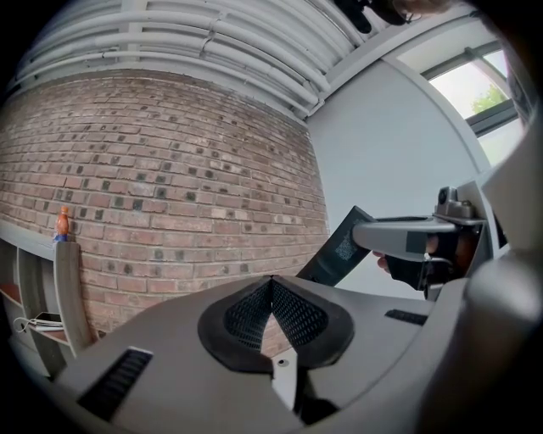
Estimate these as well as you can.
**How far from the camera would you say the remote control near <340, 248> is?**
12.6 cm

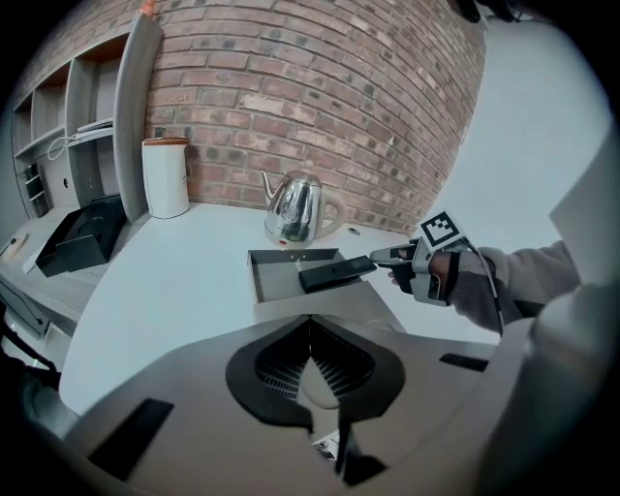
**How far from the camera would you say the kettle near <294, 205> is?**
33.5 cm

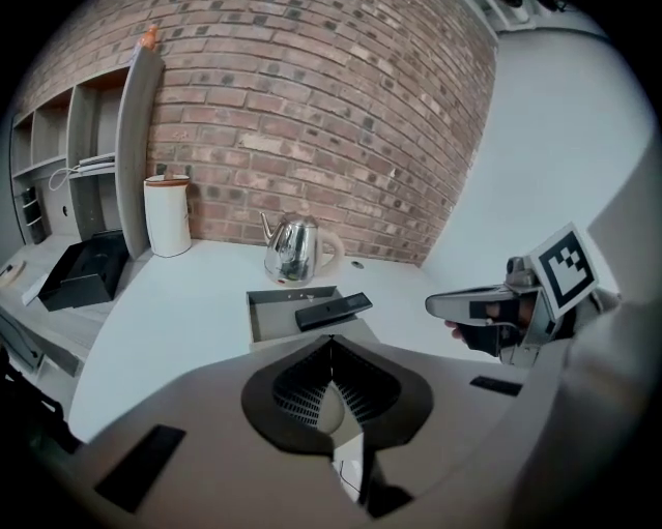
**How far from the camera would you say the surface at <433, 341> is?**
40.3 cm

